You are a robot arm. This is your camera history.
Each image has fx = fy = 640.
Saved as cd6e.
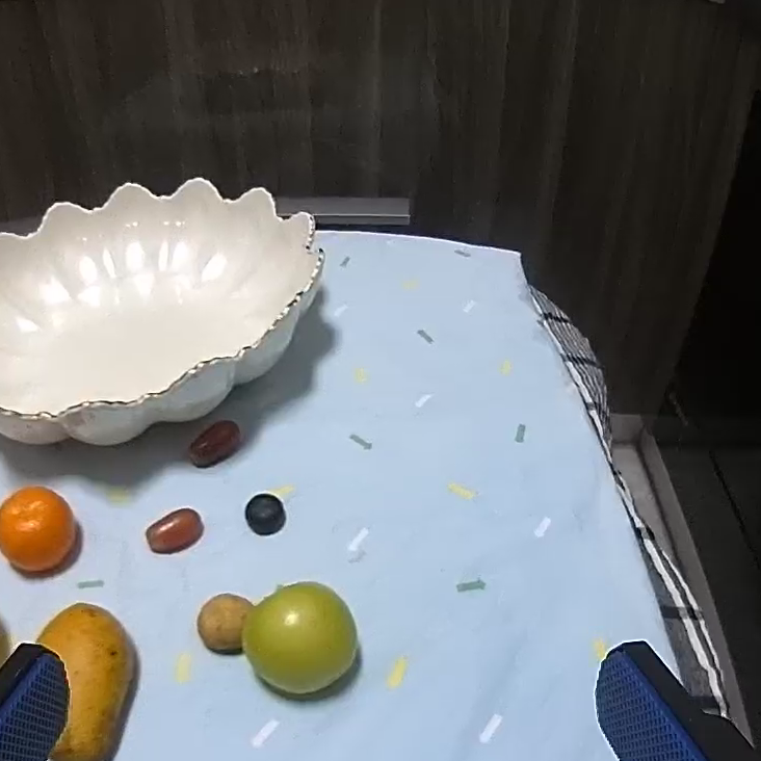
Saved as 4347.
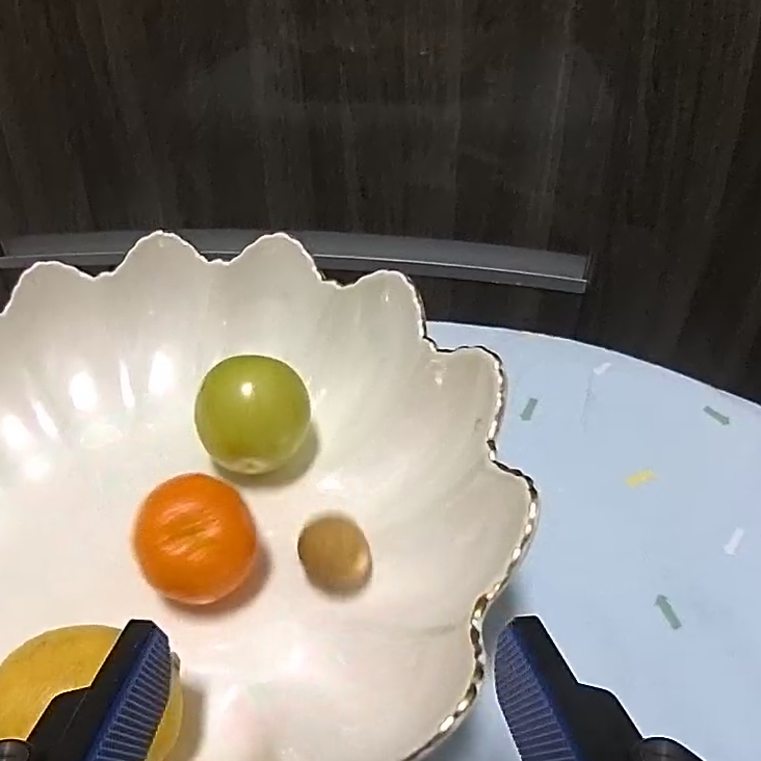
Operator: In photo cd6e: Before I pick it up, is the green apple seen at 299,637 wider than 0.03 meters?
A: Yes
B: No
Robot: A
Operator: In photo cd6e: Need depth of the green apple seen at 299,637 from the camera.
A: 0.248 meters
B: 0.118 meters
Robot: A
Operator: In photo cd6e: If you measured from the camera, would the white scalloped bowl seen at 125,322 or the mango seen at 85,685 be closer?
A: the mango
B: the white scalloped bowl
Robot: A
